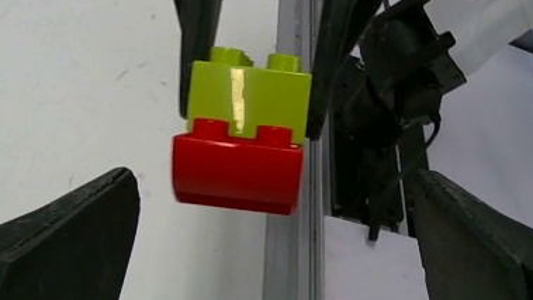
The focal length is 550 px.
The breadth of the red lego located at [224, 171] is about 1.8 cm.
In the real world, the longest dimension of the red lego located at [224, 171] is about 3.1 cm.
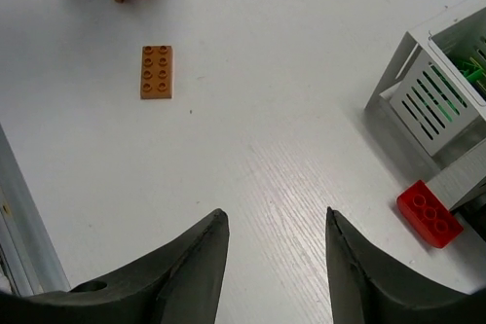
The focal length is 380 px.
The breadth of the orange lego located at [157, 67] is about 3.2 cm.
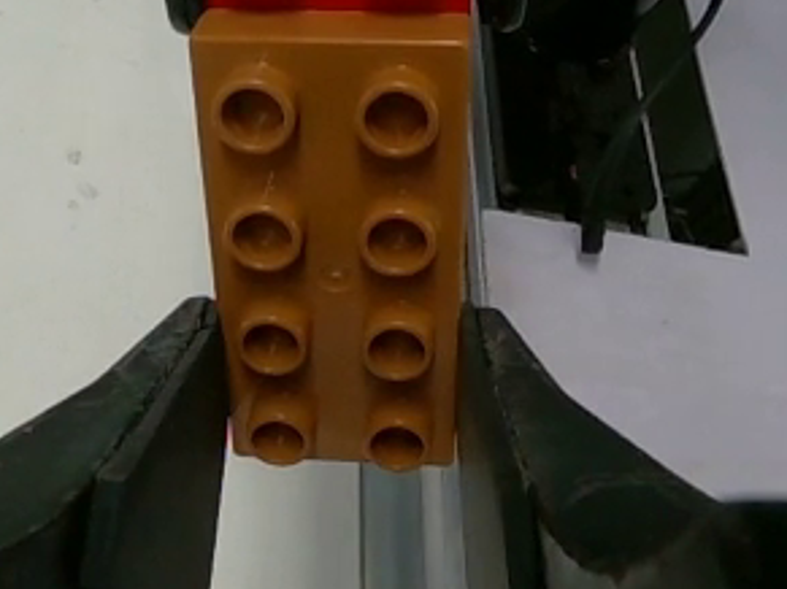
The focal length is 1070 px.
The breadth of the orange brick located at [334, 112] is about 3.2 cm.
